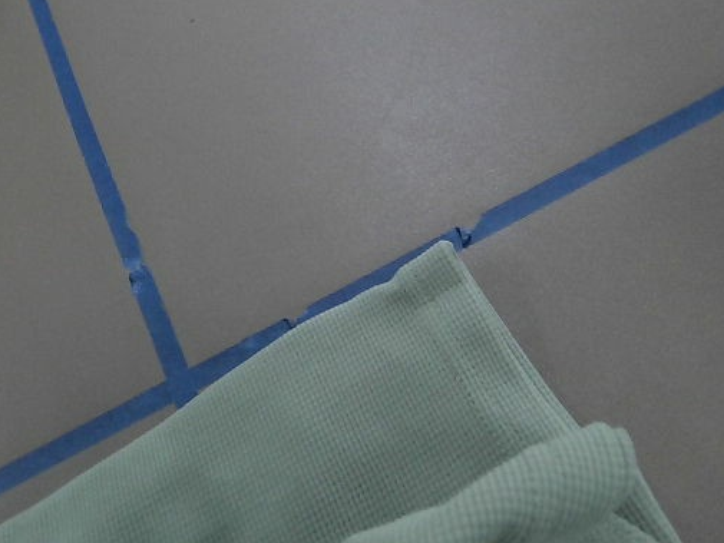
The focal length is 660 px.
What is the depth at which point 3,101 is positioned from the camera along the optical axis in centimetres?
34.8

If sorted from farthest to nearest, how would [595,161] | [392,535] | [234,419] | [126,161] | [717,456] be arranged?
[126,161], [595,161], [234,419], [717,456], [392,535]

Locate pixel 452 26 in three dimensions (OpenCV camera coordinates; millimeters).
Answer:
(43, -117, 316)

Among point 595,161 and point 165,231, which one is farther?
point 165,231

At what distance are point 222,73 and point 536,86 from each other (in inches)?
5.96

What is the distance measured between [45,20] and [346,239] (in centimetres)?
23.8

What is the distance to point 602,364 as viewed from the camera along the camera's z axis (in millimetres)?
234

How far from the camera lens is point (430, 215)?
27.2 centimetres

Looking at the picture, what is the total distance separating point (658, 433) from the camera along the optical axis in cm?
22.2

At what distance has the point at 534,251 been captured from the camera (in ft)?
0.838

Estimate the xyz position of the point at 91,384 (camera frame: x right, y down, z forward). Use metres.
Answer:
(-0.109, 0.046, 0.263)

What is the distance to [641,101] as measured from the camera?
28.0cm

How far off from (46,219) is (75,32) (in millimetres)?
122

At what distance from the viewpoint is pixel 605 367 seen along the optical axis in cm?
23.3

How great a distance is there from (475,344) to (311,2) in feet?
0.669

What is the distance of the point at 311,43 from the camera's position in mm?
327

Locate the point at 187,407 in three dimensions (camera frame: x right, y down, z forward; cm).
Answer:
(-6.5, 5.1, 24.6)

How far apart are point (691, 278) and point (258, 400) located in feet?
0.535

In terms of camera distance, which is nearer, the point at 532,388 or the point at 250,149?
the point at 532,388

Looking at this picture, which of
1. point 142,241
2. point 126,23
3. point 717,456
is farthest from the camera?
point 126,23

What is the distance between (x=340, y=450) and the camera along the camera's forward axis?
0.231 meters

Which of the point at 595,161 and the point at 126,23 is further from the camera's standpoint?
the point at 126,23

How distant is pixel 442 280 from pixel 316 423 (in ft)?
0.234
